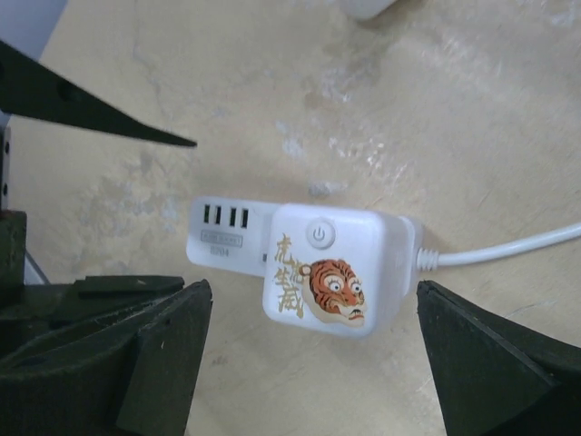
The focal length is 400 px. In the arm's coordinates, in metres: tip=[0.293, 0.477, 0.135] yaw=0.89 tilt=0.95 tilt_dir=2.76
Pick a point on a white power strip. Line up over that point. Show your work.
White power strip: at (332, 254)
Going straight down, the gripper lands at: (338, 288)
Gap right in the image ~ -0.002 m
Gap up in the image ~ 0.014 m
Image right, in the arm's axes = (cos(yaw), sin(yaw)) = (cos(0.89), sin(0.89)) = (0.629, 0.777)
Image up, in the arm's axes = (-sin(yaw), cos(yaw)) = (-0.777, 0.629)
Move = gap right * image right + gap up * image up = -0.002 * (0.629, 0.777) + 0.014 * (-0.777, 0.629) = (-0.012, 0.007) m
New position = tip + move = (0.293, 0.477) + (-0.012, 0.007) = (0.281, 0.484) m
Distance to move = sqrt((-0.012)**2 + 0.007**2) = 0.014 m
Already lined up (within 0.02 m)? 0.014 < 0.02, so yes
